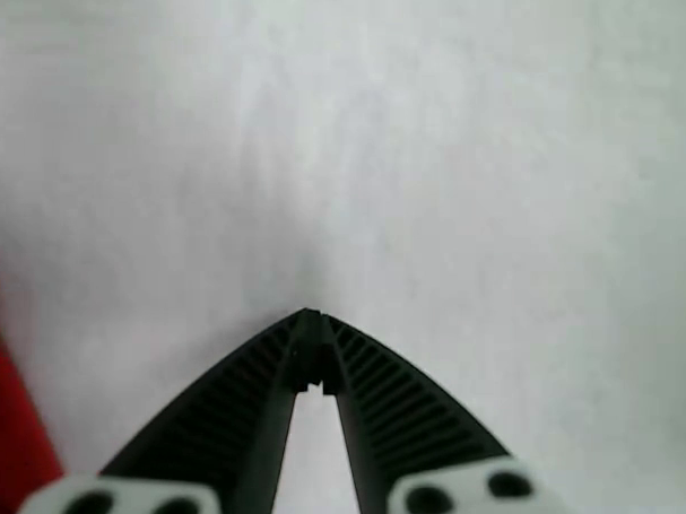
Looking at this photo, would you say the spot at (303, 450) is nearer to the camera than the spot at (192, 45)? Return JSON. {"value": false}
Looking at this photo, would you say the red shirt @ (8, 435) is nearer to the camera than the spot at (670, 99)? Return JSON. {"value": false}
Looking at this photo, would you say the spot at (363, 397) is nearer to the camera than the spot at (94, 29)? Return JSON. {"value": true}
